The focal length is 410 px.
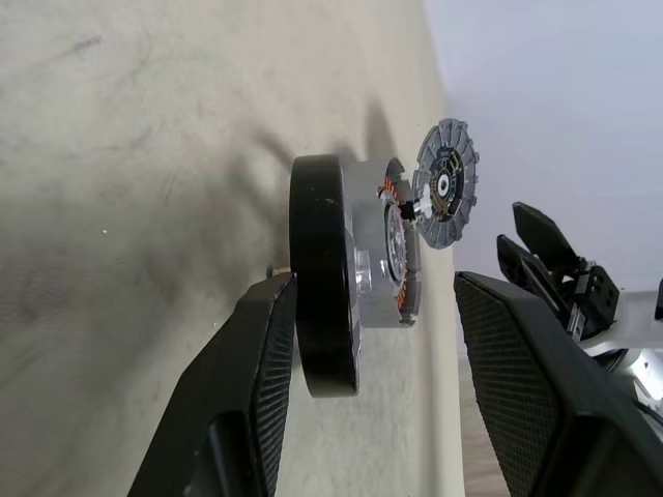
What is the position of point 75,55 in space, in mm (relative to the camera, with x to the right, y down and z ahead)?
(-53, -41, 84)

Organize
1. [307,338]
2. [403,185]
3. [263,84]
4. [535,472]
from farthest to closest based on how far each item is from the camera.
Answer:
[403,185] > [263,84] > [307,338] > [535,472]

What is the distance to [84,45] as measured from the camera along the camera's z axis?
8.6 cm

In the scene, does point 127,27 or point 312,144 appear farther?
point 312,144

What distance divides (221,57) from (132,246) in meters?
0.072

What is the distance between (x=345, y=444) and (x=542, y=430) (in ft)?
0.459

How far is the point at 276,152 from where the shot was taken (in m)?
0.156

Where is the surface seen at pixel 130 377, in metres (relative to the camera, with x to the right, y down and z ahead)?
(-0.044, 0.028, 0.089)

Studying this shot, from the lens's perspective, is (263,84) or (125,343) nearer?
(125,343)

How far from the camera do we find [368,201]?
16.4cm

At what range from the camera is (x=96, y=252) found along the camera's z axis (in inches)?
3.32

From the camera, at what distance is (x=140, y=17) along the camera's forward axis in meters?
0.101

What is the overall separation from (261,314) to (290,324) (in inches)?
0.86

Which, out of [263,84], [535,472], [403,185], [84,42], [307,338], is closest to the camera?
[535,472]

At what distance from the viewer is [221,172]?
0.124 meters

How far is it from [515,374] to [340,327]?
50 mm

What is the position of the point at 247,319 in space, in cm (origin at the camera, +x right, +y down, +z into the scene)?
(-1.6, 1.3, 7.8)

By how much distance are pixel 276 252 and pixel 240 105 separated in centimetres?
5.2

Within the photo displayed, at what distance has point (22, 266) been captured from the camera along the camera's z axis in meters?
0.071

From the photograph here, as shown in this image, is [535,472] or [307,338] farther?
[307,338]

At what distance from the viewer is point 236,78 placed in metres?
0.136

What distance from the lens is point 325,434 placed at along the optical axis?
0.169 m

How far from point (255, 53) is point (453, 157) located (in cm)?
14.8
